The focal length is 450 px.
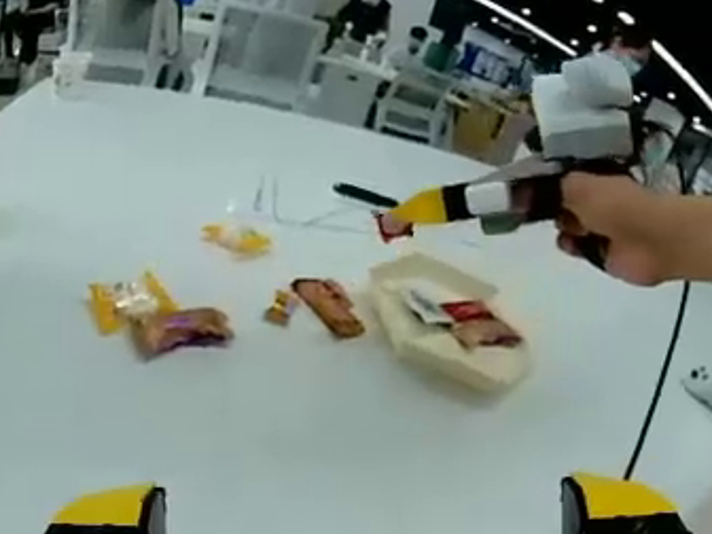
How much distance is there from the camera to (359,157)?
3.165ft

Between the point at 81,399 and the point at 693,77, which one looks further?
the point at 693,77

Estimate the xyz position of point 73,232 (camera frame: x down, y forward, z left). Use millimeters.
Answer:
(-40, 419, 308)

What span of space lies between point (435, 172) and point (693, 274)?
87.4 centimetres

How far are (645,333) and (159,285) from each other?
2.636ft

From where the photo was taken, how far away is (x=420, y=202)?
0.334 metres

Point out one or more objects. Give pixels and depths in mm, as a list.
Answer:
- white table (304,475): 289 mm
- beige container (484,365): 451 mm
- red packet (395,229): 357 mm

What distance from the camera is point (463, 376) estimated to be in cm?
42.4

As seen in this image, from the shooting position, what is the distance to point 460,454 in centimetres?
35.1

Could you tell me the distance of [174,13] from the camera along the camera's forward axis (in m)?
1.598

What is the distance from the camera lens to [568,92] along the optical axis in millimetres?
271

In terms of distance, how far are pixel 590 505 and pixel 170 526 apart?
23.8cm

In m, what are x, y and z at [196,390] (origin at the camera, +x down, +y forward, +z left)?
(0.094, 0.318, 0.122)

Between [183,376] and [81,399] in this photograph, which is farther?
[183,376]

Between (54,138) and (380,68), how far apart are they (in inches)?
116.92

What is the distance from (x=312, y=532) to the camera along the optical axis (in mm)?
252

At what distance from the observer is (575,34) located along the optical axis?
505.1cm

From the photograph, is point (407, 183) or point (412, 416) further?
point (407, 183)
